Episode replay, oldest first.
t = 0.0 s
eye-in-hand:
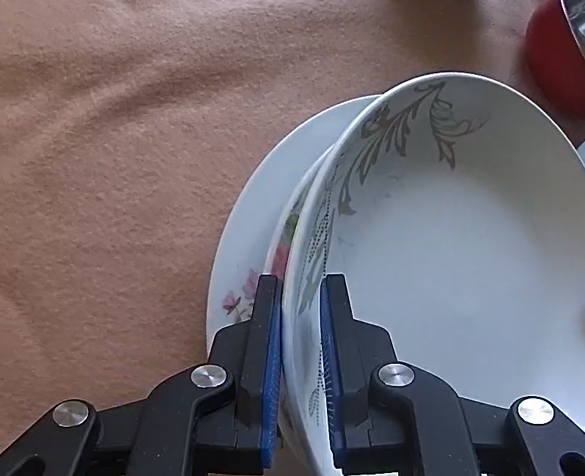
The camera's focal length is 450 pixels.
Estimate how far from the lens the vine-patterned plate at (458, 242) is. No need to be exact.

I'd say 7 in.

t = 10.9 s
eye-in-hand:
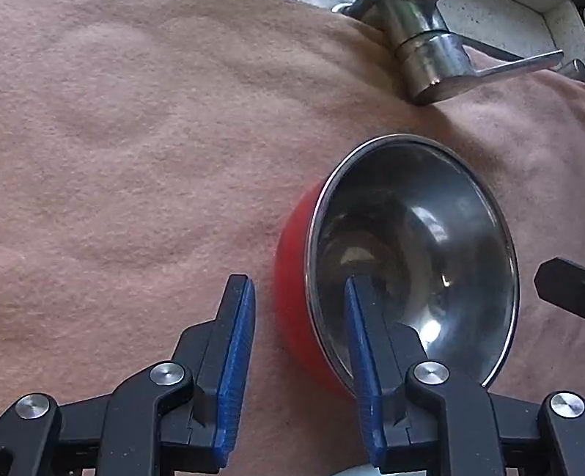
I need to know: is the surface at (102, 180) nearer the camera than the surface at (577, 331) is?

Yes.

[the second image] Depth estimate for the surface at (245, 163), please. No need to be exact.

Approximately 8 in.

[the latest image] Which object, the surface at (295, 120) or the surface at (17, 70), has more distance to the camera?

Looks like the surface at (295, 120).

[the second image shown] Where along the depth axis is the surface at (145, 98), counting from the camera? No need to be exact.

The surface at (145, 98) sits about 7 in away.

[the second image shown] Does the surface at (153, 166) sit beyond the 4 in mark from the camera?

Yes.

